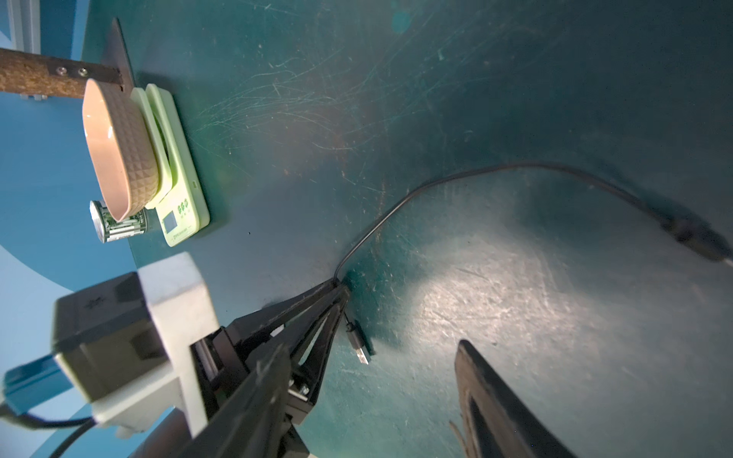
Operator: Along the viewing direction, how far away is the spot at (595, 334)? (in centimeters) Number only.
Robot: 12.1
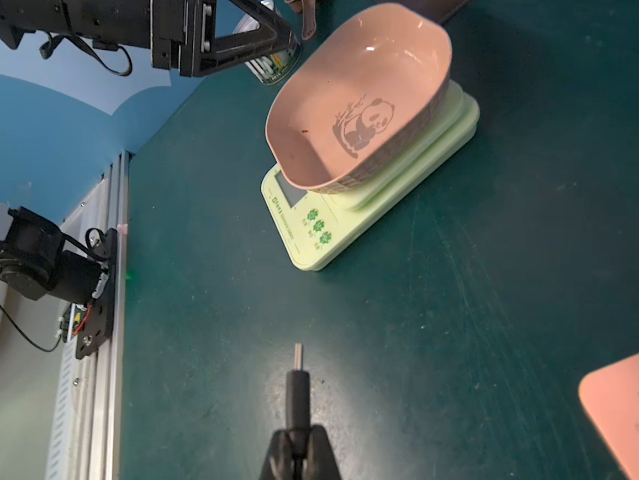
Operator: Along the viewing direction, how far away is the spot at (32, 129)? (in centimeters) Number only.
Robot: 67.6
